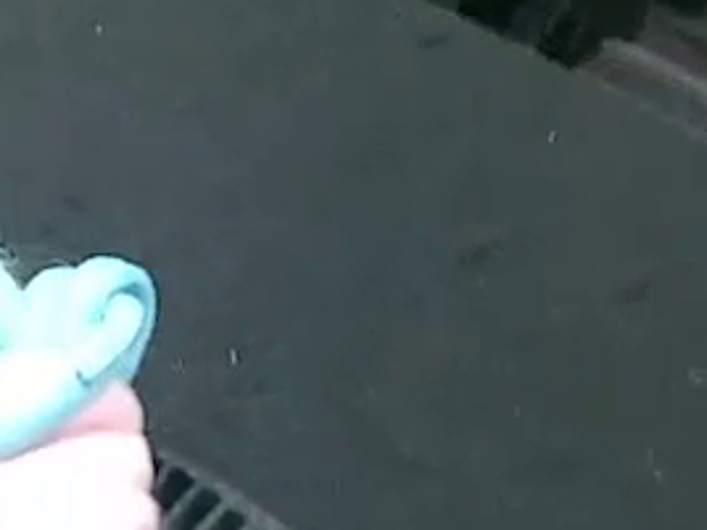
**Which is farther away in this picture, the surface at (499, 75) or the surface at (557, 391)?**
surface at (499, 75)

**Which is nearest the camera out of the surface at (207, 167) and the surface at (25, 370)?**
surface at (25, 370)

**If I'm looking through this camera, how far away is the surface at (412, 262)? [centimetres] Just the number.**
39.0

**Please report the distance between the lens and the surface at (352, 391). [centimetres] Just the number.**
35.7

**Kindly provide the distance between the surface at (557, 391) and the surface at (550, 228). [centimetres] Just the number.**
6.3

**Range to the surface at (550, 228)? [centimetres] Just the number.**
41.0

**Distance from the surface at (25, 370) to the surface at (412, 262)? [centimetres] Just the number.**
26.9

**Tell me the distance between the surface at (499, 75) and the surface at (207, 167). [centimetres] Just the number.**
12.0

